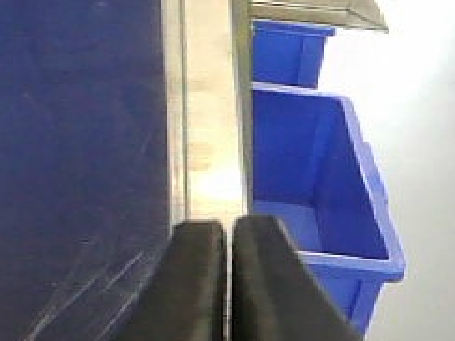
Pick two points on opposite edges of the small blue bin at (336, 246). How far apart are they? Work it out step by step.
True span ~ 33.4 cm
Endpoints: (283, 87), (365, 333)
Apparent span = sqrt((365 - 283)**2 + (333 - 87)**2) = 259 px
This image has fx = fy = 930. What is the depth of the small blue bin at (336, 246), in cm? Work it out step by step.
Distance = focal length * true span / apparent span = 930 * 33.4 / 259 = 119.9 cm
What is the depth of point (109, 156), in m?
0.42
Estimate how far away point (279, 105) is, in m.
1.23
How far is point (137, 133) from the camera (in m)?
0.43
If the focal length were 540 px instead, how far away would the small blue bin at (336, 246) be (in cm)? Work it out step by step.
Distance = focal length * true span / apparent span = 540 * 33.4 / 259 = 69.6 cm
